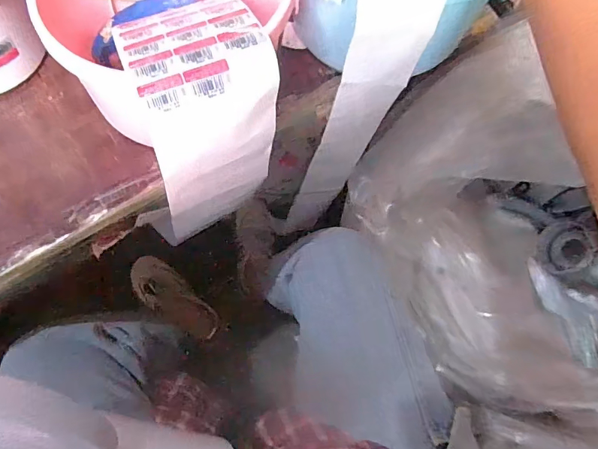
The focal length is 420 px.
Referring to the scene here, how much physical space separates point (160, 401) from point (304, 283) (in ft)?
0.80

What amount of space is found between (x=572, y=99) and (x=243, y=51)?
0.22 m

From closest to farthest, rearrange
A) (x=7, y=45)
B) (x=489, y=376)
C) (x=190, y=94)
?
(x=190, y=94)
(x=7, y=45)
(x=489, y=376)

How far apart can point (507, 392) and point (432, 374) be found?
0.772 ft

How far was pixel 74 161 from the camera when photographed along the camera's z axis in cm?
41.6

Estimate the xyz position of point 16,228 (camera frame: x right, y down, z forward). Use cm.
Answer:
(-28.3, 0.4, 38.5)

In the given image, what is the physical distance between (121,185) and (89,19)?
0.565 feet

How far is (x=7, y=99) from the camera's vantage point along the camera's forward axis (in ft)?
1.41

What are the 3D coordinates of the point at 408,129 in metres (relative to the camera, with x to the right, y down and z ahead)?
(0.141, -0.127, 0.587)

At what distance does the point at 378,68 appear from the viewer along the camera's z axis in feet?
1.35

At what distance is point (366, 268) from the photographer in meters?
0.54

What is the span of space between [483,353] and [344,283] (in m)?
0.30

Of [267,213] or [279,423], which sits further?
[267,213]

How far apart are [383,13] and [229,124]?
16.1 centimetres

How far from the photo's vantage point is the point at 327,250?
56.6 cm

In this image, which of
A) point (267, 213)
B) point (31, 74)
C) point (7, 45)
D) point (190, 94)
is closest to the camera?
point (190, 94)

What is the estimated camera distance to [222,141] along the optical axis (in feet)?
1.15

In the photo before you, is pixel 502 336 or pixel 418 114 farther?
pixel 502 336

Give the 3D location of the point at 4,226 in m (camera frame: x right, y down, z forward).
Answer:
(-0.296, 0.002, 0.384)

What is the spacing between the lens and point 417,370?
497 millimetres

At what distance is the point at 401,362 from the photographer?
49.7 cm

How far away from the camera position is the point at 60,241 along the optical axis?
1.263ft

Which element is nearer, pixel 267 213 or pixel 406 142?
pixel 406 142
